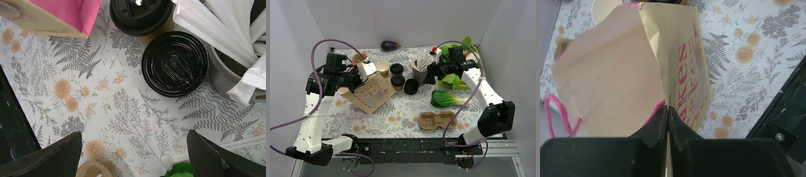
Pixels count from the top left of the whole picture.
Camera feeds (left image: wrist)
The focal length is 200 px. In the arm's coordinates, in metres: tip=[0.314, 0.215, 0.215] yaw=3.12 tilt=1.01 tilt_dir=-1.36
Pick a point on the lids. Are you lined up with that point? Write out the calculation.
Lids: pixel (141, 7)
Spot straight below the gripper: (176, 132)
Offset right in the image ≈ -0.024 m
Offset up in the image ≈ 0.159 m
Image right, in the arm's axes = (cos(yaw), sin(yaw)) = (cos(3.12), sin(3.12)) = (-1.000, 0.022)
Image up, in the arm's axes = (-sin(yaw), cos(yaw)) = (-0.022, -1.000)
Move = offset right × image right + offset up × image up = -0.024 × (-1.000, 0.022) + 0.159 × (-0.022, -1.000) = (0.021, -0.160) m
Goal = tip + move = (0.314, 0.215) + (0.021, -0.160) = (0.335, 0.055) m
Distance to move = √(0.021² + (-0.160)²) = 0.161 m
Lined up (within 0.02 m)? 0.161 ≥ 0.02, so no
